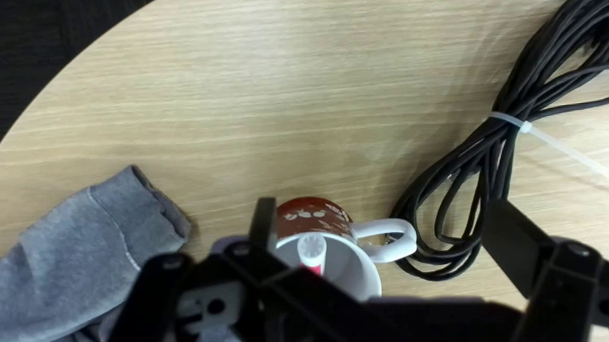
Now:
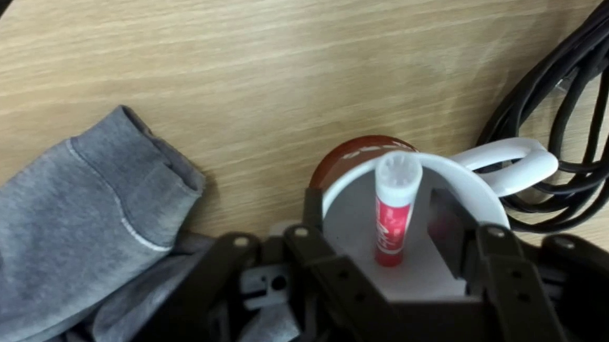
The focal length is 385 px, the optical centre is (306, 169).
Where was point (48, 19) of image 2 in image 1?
[79, 95]
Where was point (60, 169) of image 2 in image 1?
[79, 209]
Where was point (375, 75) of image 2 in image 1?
[322, 157]
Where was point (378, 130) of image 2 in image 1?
[322, 196]
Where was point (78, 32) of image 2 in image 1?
[101, 107]
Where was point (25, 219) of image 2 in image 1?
[51, 247]
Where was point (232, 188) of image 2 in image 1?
[210, 230]
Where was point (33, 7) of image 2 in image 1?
[68, 86]
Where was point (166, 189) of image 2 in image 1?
[161, 233]
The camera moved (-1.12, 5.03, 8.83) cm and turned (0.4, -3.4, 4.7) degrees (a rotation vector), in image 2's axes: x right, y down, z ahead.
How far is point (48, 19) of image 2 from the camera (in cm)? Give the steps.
Same point in image 1: (79, 95)
Lens distortion: small
With the camera's turn undone = (79, 95) rotated by (-0.4, 3.4, -4.7) degrees = (104, 117)
Shift in y = 117 - 19 = 98 px
Pixels from centre = 117 - 169 = -52 px
Depth = (focal length * move down - pixels from centre * move ahead) / shift = (385 * 5.03 - (-52) * 8.83) / 98 = (1936.55 - (-459.16)) / 98 = 2395.71 / 98 = 24.4 cm
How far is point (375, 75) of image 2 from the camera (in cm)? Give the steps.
Same point in image 1: (322, 157)
Lens distortion: small
With the camera's turn undone = (322, 157) rotated by (-0.4, 3.4, -4.7) degrees = (344, 157)
Shift in y = 157 - 75 = 82 px
Pixels from centre = 157 - 169 = -12 px
Depth = (focal length * move down - pixels from centre * move ahead) / shift = (385 * 5.03 - (-12) * 8.83) / 82 = (1936.55 - (-105.96)) / 82 = 2042.51 / 82 = 24.9 cm
